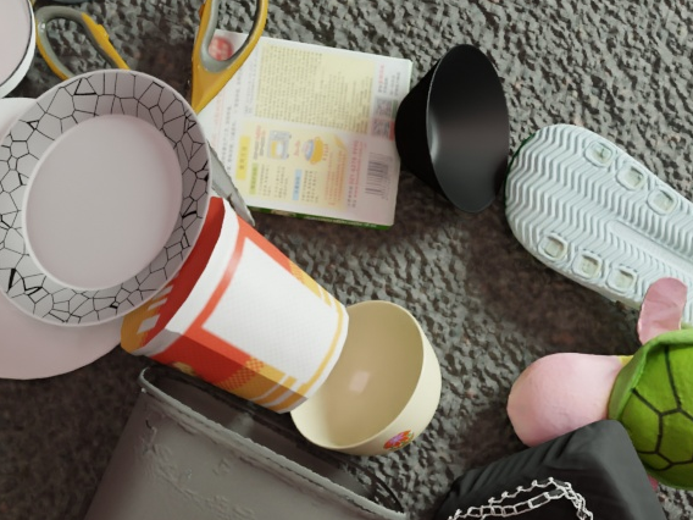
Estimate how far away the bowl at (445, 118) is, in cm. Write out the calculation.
Edges: (464, 44), (465, 212)
Actual span ≈ 12.8 cm
Span in pixels = √((465 - 464)² + (212 - 44)²) = 168 px
Focal length ≈ 1120 px
Distance from the camera = focal length × actual span / span in pixels = 1120 × 12.8 / 168 = 85.3 cm
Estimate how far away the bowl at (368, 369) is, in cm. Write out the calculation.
Edges: (404, 308), (328, 450)
Actual span ≈ 12.0 cm
Span in pixels = √((404 - 328)² + (450 - 308)²) = 161 px
Distance from the camera = focal length × actual span / span in pixels = 1120 × 12.0 / 161 = 83.5 cm
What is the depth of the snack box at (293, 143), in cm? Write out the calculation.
Edges: (198, 114), (396, 146)
Actual span ≈ 15.4 cm
Span in pixels = √((396 - 198)² + (146 - 114)²) = 201 px
Distance from the camera = focal length × actual span / span in pixels = 1120 × 15.4 / 201 = 85.8 cm
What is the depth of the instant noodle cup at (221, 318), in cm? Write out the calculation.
Edges: (175, 276), (323, 383)
Actual span ≈ 13.0 cm
Span in pixels = √((323 - 175)² + (383 - 276)²) = 183 px
Distance from the camera = focal length × actual span / span in pixels = 1120 × 13.0 / 183 = 79.6 cm
